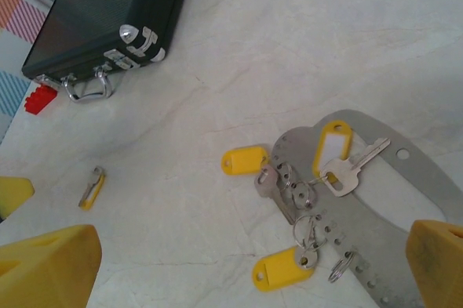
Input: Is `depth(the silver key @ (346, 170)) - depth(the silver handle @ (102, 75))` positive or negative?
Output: Negative
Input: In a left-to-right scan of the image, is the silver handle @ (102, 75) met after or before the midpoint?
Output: Before
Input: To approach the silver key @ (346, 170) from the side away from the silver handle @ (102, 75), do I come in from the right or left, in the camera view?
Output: Right
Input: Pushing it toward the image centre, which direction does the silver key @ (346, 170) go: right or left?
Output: Left
